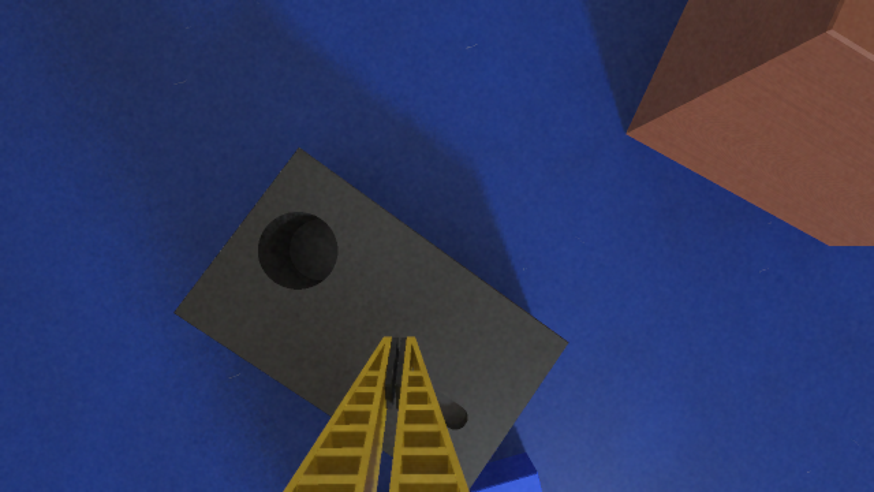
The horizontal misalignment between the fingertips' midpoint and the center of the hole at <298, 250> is 53 millimeters.
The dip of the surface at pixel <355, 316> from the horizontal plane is 0°.
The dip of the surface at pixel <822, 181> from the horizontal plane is 90°.
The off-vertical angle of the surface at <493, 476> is 0°.
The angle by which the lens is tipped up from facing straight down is 5°.
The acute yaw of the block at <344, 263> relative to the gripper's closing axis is 36°.
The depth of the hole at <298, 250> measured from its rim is 38 millimeters.
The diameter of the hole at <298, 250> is 32 millimeters.
